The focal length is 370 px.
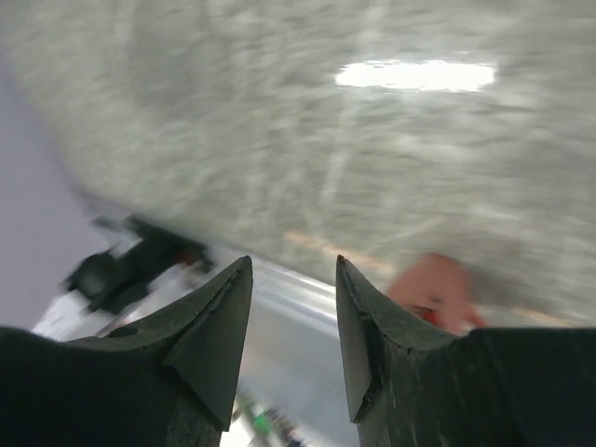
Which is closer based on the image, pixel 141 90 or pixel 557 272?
pixel 557 272

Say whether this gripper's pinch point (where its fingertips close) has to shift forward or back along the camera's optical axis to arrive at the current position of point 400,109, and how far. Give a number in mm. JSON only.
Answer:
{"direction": "forward", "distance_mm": 91}

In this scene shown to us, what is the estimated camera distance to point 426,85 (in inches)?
8.72

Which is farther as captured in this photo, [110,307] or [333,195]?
[110,307]

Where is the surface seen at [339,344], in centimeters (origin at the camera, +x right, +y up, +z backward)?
(4.5, -15.7, -46.9)

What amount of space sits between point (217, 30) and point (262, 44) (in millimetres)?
46

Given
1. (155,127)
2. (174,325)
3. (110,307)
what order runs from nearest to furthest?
(174,325) → (155,127) → (110,307)

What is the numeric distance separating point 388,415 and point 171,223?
1.782 feet

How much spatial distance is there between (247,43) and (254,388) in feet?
2.413

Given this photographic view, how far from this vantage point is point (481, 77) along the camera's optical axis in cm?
20.2

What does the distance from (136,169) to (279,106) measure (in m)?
0.315

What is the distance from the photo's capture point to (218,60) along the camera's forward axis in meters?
0.309

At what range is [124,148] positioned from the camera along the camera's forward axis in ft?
1.663

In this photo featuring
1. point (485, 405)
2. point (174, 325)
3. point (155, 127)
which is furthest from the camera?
point (155, 127)

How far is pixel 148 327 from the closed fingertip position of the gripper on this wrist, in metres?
0.076

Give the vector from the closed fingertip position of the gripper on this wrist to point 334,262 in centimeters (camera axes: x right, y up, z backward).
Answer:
(3.6, -2.3, -22.7)

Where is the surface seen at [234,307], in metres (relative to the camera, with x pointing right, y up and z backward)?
(-0.022, -0.027, -0.115)

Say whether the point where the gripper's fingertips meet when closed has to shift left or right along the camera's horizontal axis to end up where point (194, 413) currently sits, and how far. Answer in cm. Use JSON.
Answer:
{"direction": "left", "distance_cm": 1.8}

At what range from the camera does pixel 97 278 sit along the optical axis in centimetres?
50.0

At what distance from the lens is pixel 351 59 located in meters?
0.240

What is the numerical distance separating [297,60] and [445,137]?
118 millimetres

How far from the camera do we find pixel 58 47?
452mm

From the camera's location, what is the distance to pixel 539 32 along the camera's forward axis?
176 millimetres

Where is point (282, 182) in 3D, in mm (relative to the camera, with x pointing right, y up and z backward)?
(-21, 37, -352)

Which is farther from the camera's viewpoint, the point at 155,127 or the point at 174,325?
the point at 155,127

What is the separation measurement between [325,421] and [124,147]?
0.575 m

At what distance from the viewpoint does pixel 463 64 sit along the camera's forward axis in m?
0.203
